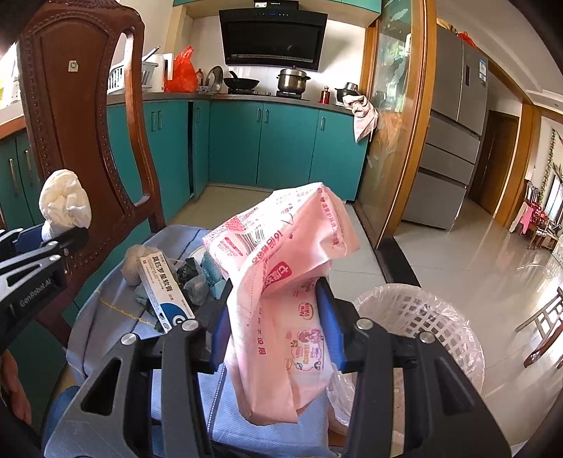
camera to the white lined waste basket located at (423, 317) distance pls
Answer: 0.323 m
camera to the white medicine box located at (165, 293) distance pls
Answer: 0.267 m
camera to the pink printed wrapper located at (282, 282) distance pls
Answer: 0.104 m
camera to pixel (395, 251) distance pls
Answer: 1.255 m
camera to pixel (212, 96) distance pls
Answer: 1.345 m
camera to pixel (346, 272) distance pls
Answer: 1.082 m
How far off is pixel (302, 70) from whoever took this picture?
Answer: 1.624 m
